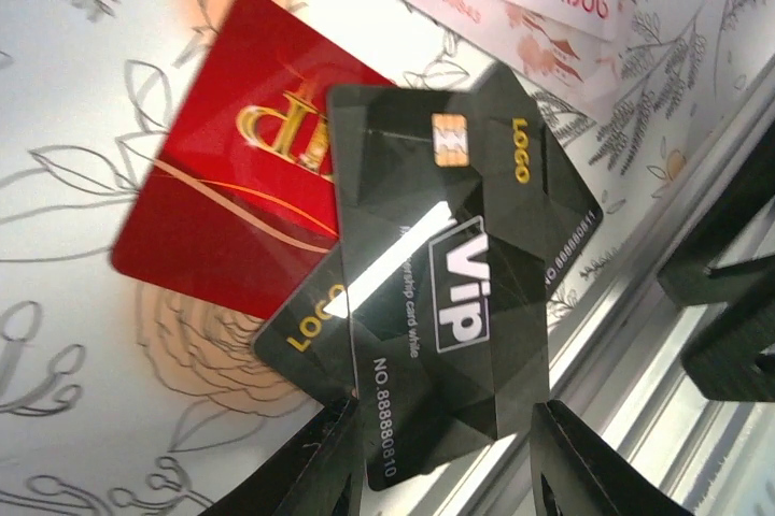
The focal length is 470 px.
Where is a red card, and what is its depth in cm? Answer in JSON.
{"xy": [227, 237], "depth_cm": 8.3}
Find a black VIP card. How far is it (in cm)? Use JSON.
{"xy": [442, 201], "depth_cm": 10.4}
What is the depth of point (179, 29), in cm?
7.6
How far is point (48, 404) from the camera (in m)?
0.071
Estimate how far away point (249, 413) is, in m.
0.087
